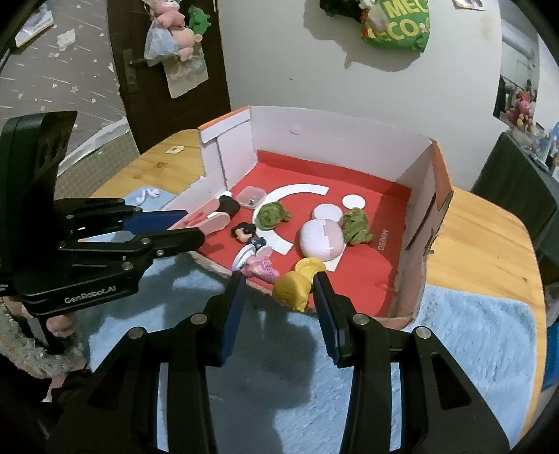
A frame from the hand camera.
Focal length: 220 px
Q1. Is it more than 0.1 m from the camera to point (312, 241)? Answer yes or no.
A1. Yes

